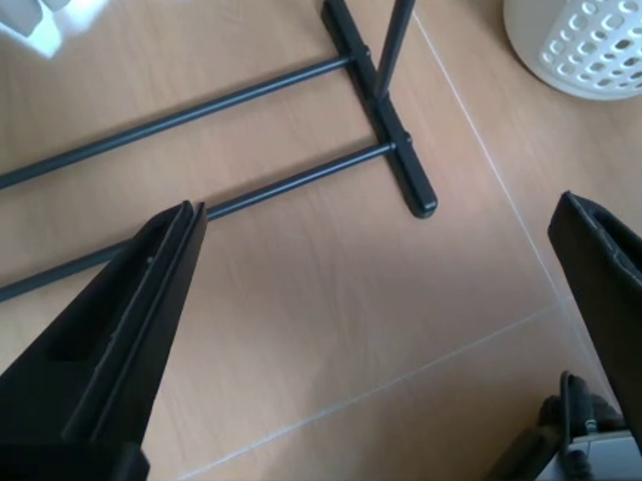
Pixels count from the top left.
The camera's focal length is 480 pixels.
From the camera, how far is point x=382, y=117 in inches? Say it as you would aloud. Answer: Thirty inches.
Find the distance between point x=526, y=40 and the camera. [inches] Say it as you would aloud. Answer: Thirty inches.
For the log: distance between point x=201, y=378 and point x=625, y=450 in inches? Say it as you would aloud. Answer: Twenty-one inches.
